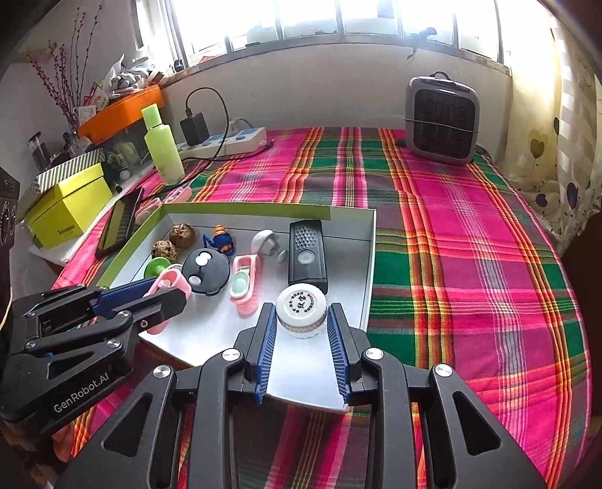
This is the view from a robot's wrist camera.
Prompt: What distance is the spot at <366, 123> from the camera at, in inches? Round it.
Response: About 19 in from the camera.

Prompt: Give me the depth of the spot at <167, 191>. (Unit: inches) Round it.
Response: Roughly 14 in from the viewpoint.

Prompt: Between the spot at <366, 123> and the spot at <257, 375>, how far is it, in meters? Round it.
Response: It's about 0.57 m.

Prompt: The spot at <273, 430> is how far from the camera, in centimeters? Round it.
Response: Roughly 11 cm.

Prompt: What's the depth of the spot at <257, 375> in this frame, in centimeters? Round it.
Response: Depth: 7 cm.

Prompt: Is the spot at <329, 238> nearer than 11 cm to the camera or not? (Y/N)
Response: N

